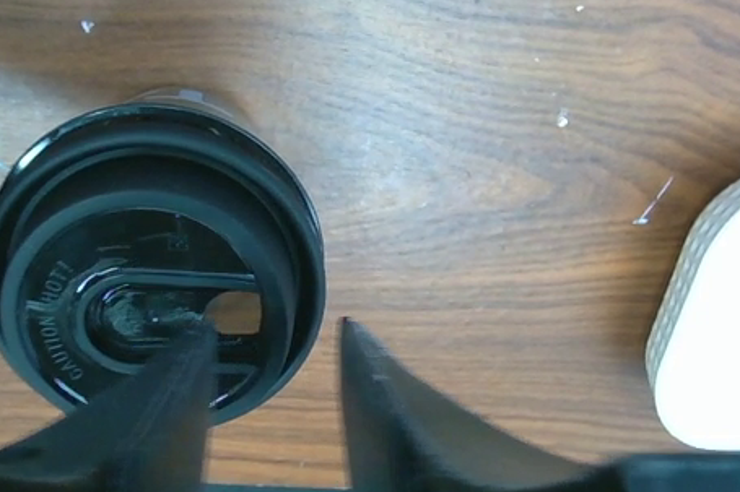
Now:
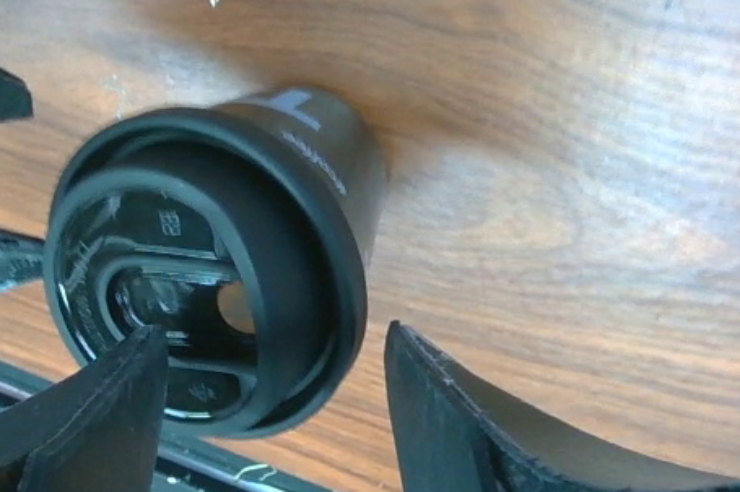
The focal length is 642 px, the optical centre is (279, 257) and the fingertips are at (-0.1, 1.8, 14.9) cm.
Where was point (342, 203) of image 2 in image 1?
[302, 195]
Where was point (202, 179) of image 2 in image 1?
[192, 188]
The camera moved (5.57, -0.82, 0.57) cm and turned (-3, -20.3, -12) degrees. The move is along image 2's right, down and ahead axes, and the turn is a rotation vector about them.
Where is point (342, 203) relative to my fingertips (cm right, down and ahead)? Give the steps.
Same point in image 1: (302, 195)
Lens distortion: small
With the camera's turn undone = (302, 195) rotated by (3, 20.3, 12) degrees = (560, 186)
Parallax in x = 560 - 342 = 218 px
Pixels from centre = 560 - 279 = 281 px
Depth = (focal length * move right - pixels from centre * move ahead) / parallax = (642 * 5.57 - 281 * 0.57) / 218 = (3575.94 - 160.17) / 218 = 3415.77 / 218 = 15.7 cm
Right of the camera = (x - centre x) * depth / focal length = (342 - 279) * 15.7 / 642 = 1.5 cm
Down from the camera = (y - centre y) * depth / focal length = (203 - 257) * 15.7 / 642 = -1.3 cm
Offset = (right, down, depth) - fingertips = (1.5, -1.3, 15.7) - (-0.1, 1.8, 14.9) = (1.6, -3.1, 0.8) cm
Between the fingers? no
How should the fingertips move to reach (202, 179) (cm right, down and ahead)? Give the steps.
Same point in image 1: (192, 188)
Lens distortion: small
With the camera's turn undone = (192, 188) rotated by (3, 20.3, 12) degrees = (441, 159)
Parallax in x = 441 - 202 = 239 px
Pixels from centre = 441 - 279 = 162 px
Depth = (focal length * move right - pixels from centre * move ahead) / parallax = (642 * 5.57 - 162 * 0.57) / 239 = (3575.94 - 92.34) / 239 = 3483.6 / 239 = 14.6 cm
Right of the camera = (x - centre x) * depth / focal length = (202 - 279) * 14.6 / 642 = -1.8 cm
Down from the camera = (y - centre y) * depth / focal length = (179 - 257) * 14.6 / 642 = -1.8 cm
Offset = (right, down, depth) - fingertips = (-1.8, -1.8, 14.6) - (-0.1, 1.8, 14.9) = (-1.7, -3.6, -0.3) cm
Between the fingers? no
